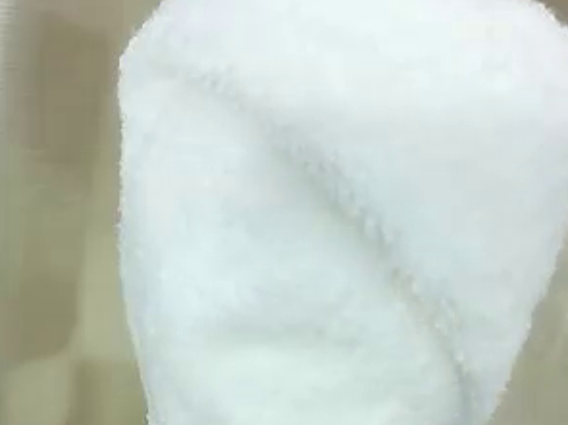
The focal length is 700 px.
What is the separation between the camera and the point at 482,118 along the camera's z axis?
8.2 cm

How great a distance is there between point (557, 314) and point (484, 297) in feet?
0.630

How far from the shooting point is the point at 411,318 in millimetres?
92

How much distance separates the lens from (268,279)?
92mm

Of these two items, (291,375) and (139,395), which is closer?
(291,375)

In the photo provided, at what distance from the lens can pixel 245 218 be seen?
92mm

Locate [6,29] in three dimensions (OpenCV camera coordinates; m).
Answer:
(-0.065, -0.045, 0.154)

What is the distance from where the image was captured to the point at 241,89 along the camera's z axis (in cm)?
8.8

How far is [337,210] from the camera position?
0.294 feet

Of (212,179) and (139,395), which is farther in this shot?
(139,395)

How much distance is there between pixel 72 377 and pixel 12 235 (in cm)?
13.5

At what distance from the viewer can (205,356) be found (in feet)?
0.324

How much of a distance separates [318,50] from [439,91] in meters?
0.015

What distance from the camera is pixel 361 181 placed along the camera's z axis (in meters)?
0.086

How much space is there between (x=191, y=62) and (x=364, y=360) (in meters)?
0.046

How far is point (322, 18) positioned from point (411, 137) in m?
0.018

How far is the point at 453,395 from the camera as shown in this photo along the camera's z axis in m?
0.097

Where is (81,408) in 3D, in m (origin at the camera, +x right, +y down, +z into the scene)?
(-0.093, 0.087, 0.300)

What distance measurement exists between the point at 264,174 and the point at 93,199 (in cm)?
20.4

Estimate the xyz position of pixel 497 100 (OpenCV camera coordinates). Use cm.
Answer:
(2.6, -1.4, 8.2)
